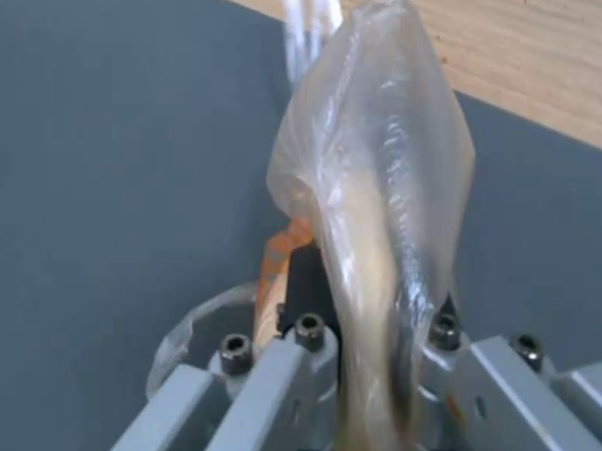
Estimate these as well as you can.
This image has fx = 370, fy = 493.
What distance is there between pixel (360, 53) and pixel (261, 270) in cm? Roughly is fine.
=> approx 6 centimeters
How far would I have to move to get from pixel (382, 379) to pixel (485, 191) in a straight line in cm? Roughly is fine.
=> My estimate is 9 centimeters.
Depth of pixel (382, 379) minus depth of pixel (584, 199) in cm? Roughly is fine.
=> Something like -6 centimeters.
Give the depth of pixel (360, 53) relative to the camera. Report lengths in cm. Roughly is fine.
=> The camera is 12 centimeters from pixel (360, 53).
